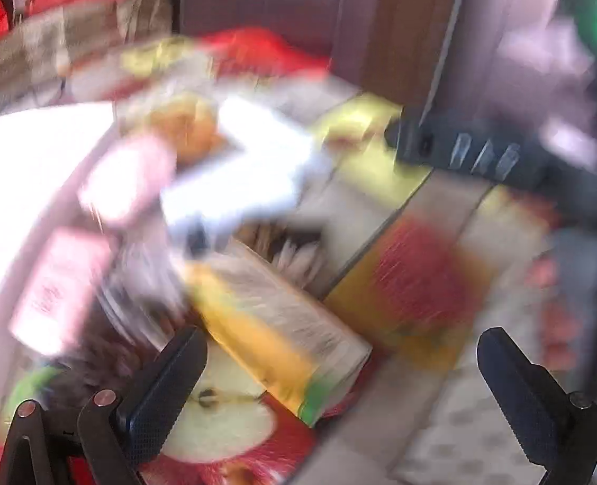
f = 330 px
camera-to-point (75, 146) distance	23.0 centimetres
camera-to-point (470, 408) distance	13.2 centimetres
camera-to-point (346, 3) distance	50.5 centimetres
